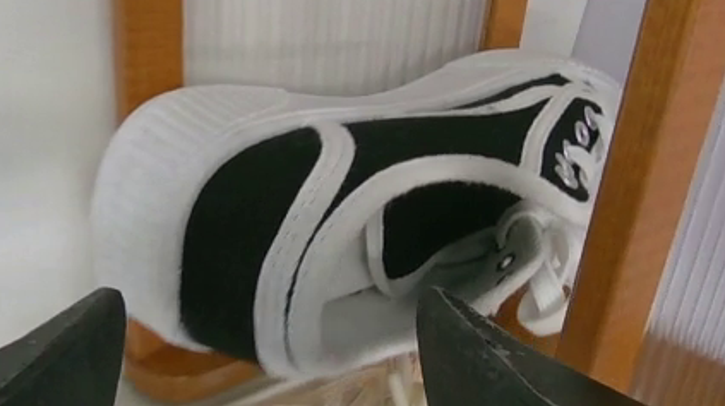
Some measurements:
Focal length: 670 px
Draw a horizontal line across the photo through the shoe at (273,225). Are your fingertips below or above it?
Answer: below
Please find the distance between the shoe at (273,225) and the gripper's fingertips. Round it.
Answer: about 2 centimetres
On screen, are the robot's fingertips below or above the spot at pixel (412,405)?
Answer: above
